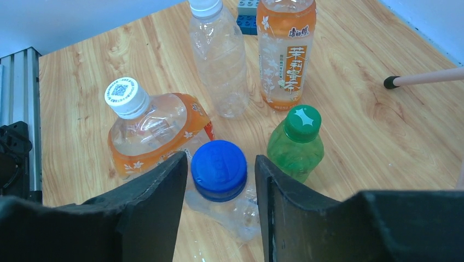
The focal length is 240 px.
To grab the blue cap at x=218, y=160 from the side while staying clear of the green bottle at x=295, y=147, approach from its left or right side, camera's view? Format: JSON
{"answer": "left"}
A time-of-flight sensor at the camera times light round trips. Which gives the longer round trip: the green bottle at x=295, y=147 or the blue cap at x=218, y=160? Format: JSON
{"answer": "the green bottle"}
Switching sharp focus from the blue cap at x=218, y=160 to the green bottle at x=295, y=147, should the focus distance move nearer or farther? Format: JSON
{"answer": "farther"}
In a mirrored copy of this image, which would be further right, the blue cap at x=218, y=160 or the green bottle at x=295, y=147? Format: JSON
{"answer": "the blue cap"}
